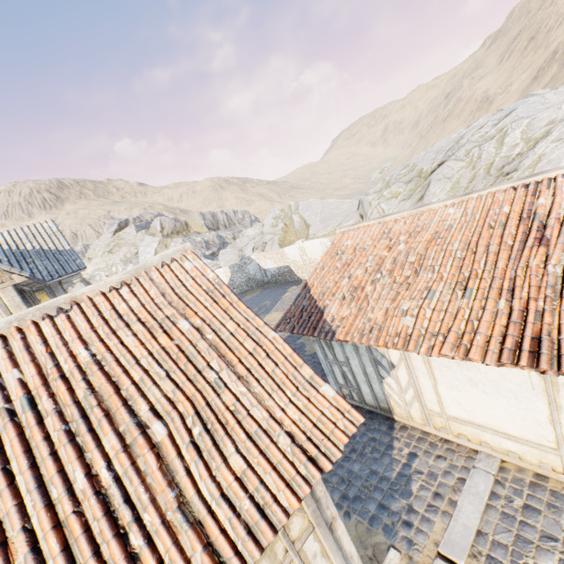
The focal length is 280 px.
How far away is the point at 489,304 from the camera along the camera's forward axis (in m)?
4.27

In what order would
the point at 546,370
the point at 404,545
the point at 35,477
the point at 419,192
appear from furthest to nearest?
the point at 419,192, the point at 404,545, the point at 546,370, the point at 35,477

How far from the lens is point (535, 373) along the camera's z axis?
4301 millimetres

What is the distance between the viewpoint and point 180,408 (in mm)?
3611

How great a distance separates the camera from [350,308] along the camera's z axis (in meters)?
6.32

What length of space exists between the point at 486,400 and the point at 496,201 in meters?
3.92

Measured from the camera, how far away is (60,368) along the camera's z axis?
12.2ft

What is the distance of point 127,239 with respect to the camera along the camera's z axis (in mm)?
50719

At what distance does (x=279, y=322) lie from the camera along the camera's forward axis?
25.7 ft

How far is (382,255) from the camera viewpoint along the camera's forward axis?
280 inches

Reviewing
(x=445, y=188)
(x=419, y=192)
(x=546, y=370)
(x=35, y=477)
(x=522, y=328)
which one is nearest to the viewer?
(x=35, y=477)

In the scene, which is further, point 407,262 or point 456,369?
point 407,262

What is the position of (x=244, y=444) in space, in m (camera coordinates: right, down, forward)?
(-0.45, 1.97, 3.42)

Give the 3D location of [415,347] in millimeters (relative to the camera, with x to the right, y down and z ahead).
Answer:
(2179, 1071, 4602)

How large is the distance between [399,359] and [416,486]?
2.42m

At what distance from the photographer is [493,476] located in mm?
5184

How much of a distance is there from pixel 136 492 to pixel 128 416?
0.80 m

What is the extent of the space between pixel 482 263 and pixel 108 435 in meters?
6.17

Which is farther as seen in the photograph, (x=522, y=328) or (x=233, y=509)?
(x=522, y=328)

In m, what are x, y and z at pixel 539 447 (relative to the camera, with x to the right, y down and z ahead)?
(4.35, 2.79, 4.76)

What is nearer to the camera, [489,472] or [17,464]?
[17,464]

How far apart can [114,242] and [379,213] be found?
4931 centimetres

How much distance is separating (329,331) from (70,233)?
302ft
